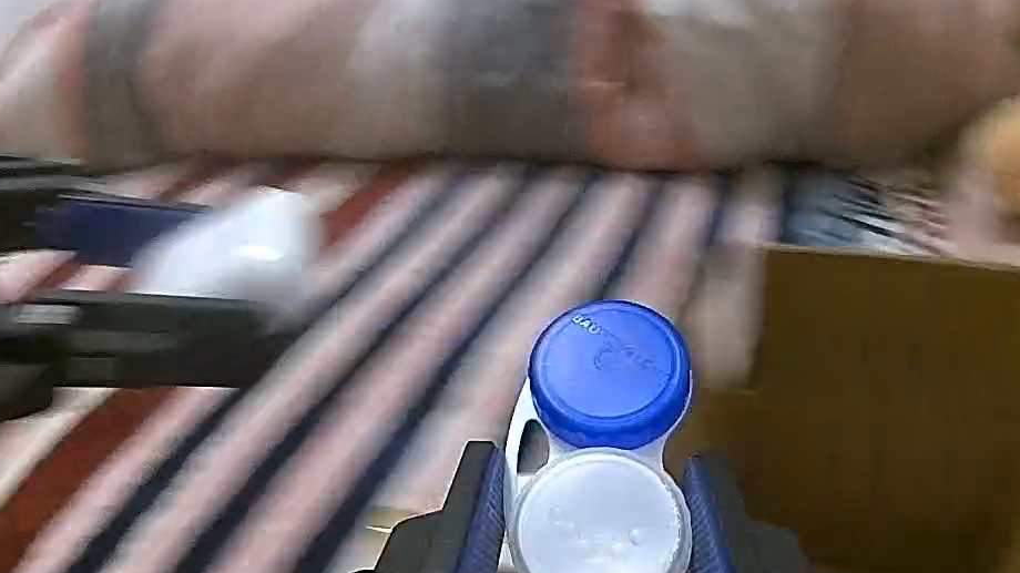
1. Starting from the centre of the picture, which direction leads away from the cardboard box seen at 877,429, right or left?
Left.
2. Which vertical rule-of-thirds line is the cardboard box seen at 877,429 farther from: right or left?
Left.
